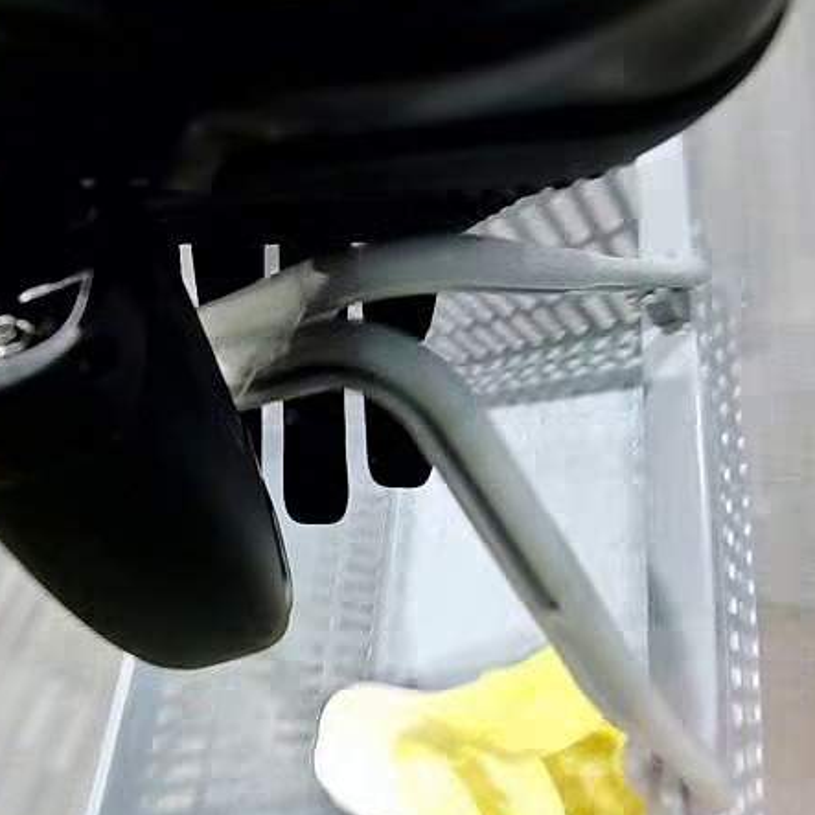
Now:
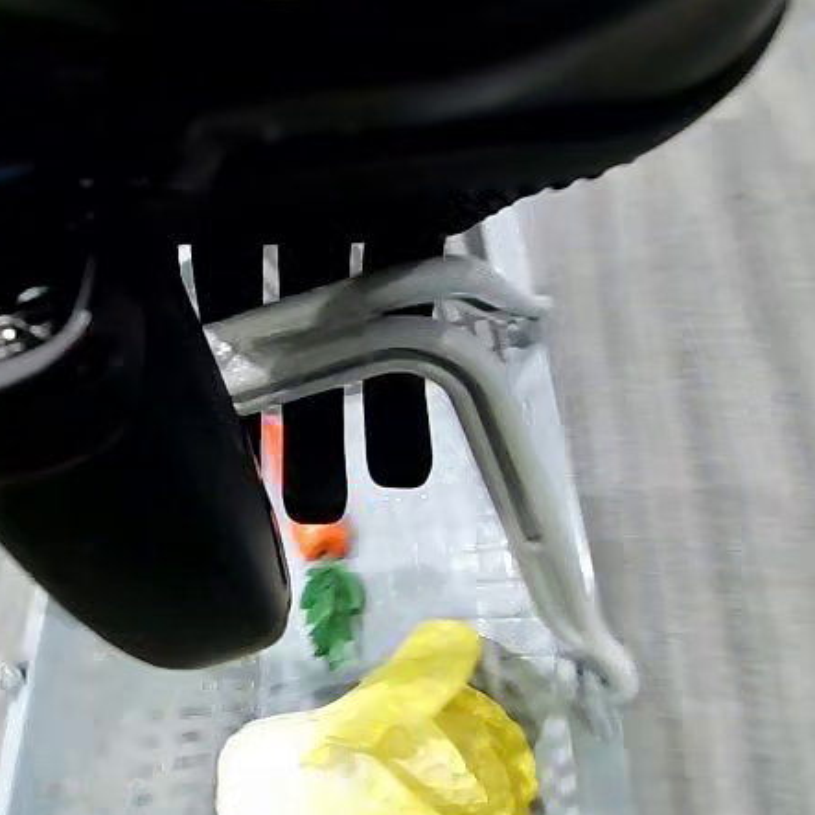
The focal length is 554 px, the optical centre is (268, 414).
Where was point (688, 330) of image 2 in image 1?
out of view
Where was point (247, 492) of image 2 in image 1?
on the gripper
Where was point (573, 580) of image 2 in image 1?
moved
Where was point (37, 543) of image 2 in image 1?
on the gripper
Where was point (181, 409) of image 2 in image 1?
on the gripper
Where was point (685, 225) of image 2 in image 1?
out of view
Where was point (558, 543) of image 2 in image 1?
moved
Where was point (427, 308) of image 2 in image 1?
on the gripper
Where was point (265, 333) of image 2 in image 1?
moved
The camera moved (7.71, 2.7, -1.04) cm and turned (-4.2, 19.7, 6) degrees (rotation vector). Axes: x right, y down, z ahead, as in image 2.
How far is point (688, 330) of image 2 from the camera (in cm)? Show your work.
Match in image 1: out of view, so can't triangulate
Estimated depth ≈ 63.2 cm
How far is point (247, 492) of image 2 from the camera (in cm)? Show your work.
Match in image 1: it moves with the camera, so can't triangulate
Estimated depth ≈ 6.9 cm
